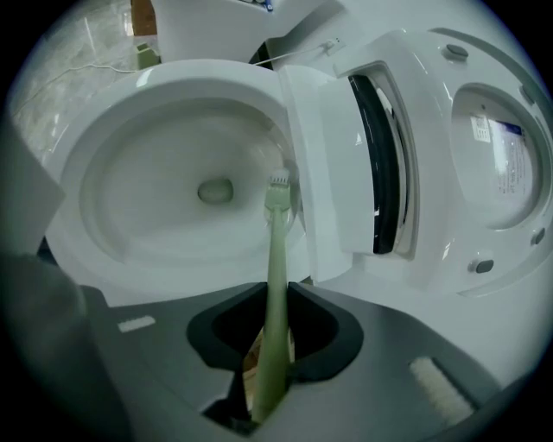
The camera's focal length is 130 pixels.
Q1. I'd like the distance from the camera to the point at (395, 223). Use a full sentence.
A1. The point at (395, 223) appears at a camera distance of 161 millimetres.

Q2. Between the point at (217, 197) and the point at (195, 191), how far is it? Use a full sentence.
A2. Taking depth into account, the point at (195, 191) and the point at (217, 197) are 62 millimetres apart.

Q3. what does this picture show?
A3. it's a fisheye view of a gripper holding a light green brush against the inside of an open white toilet.

Q4. Distance of the toilet brush at (274, 251) from the lens? Tell me briefly.
A4. The toilet brush at (274, 251) sits 126 millimetres from the camera.

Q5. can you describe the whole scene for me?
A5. a gripper is holding a pale green brush with white bristles over the inside of a white toilet bowl. the toilet's seat and lid are raised on the right, with a label stuck on there and a dark curved strip near the hinge. a shiny grey floor and a thin white cord show at the upper left.

